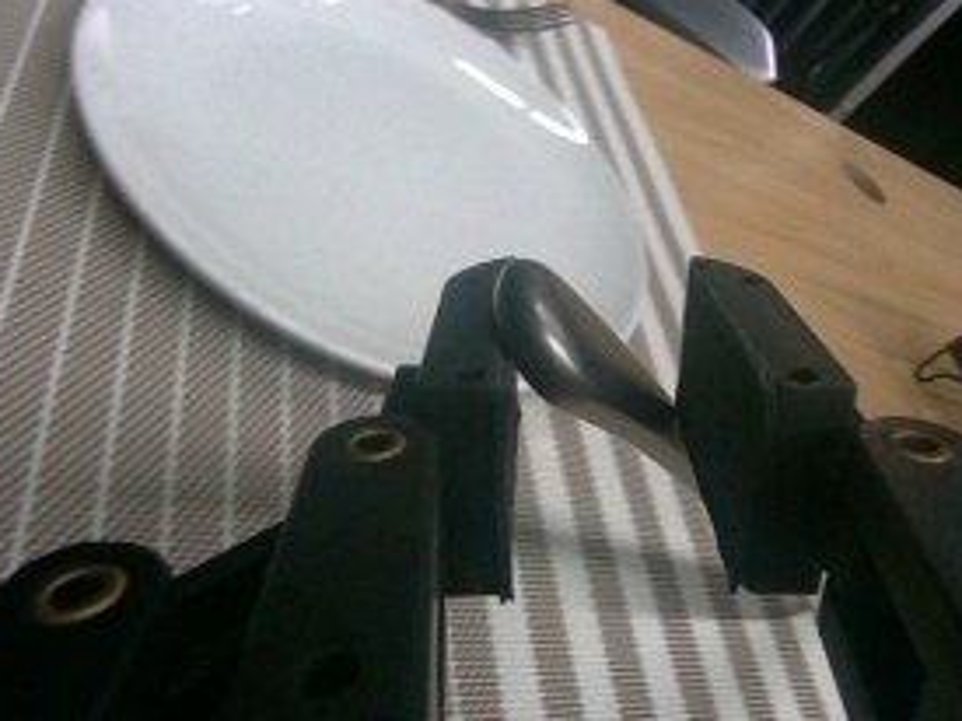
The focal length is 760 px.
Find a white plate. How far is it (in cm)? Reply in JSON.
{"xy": [344, 155], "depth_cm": 26.0}
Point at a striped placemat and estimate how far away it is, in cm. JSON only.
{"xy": [43, 404], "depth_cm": 16.1}
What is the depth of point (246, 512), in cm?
17.1
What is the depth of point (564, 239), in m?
0.295
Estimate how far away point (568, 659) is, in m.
0.192
